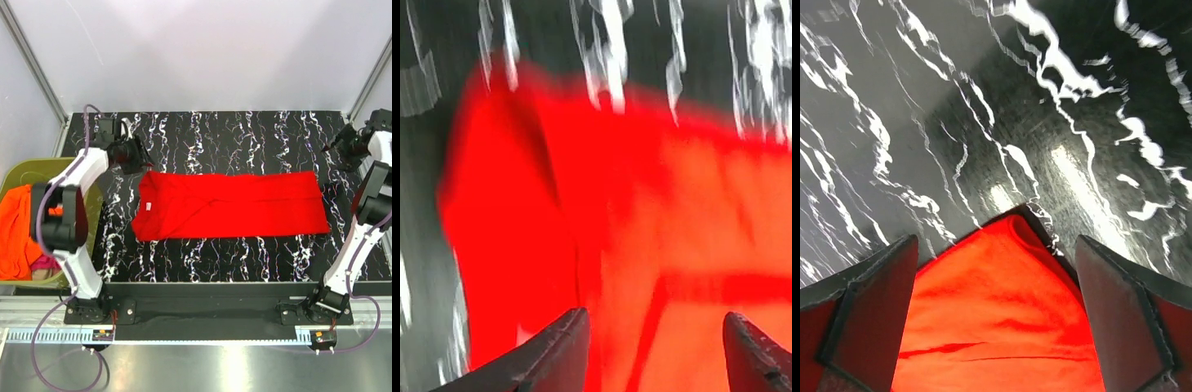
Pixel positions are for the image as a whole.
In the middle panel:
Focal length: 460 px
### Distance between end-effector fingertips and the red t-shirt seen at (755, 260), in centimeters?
17.4 cm.

